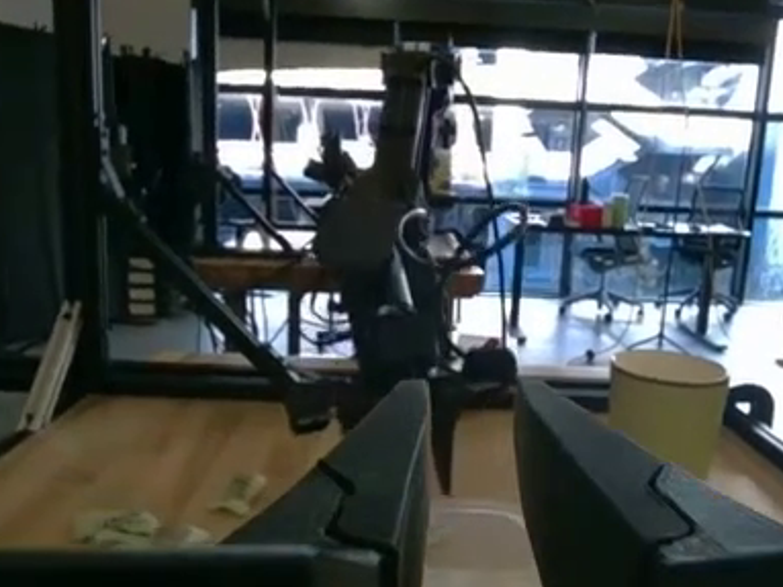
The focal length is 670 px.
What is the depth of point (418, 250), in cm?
54.5
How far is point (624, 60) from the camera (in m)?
4.479
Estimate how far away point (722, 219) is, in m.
4.613
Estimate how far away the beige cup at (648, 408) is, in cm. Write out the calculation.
Real size ≈ 8.5 cm
Opposite edges: (609, 401), (720, 421)
Apparent size = √((720 - 609)² + (421 - 401)²) = 113 px
Depth = focal length × real size / apparent size = 670 × 8.5 / 113 = 50.4 cm
